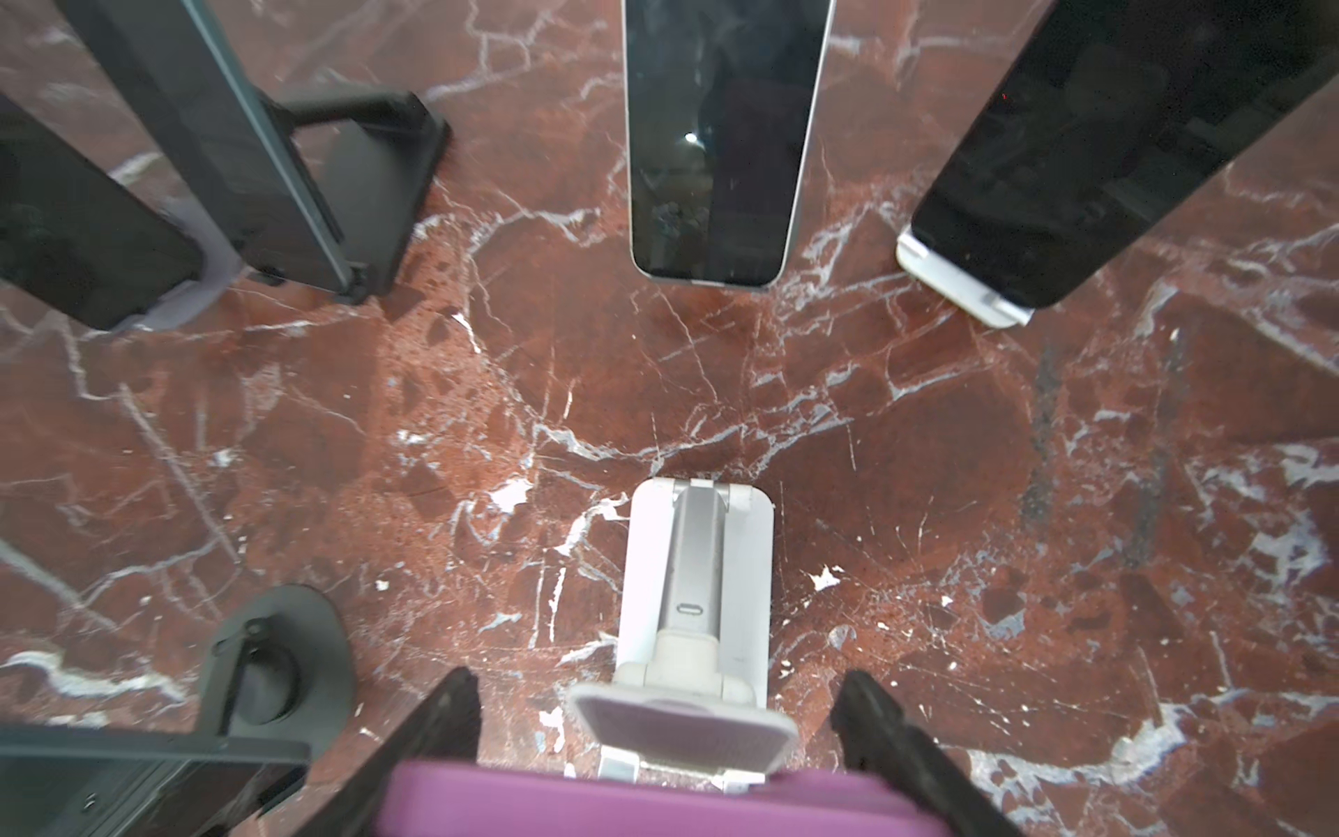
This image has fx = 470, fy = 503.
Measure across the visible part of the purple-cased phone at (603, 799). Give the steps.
Real size: about 6.9 cm
Edges: (384, 799), (902, 799)
Size in the image = 902 - 384 = 518 px
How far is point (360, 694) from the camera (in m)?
0.231
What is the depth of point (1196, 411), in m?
0.212
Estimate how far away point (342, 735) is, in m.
0.228
